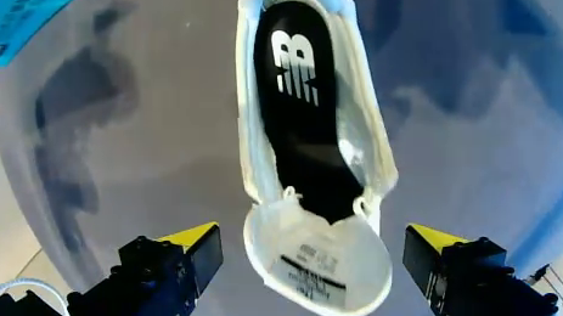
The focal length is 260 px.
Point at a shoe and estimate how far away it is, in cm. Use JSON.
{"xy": [298, 94], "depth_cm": 18.9}
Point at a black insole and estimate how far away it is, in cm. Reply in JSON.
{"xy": [292, 49], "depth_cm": 17.5}
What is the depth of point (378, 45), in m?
0.212
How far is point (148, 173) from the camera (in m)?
0.250
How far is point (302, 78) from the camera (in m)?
0.184
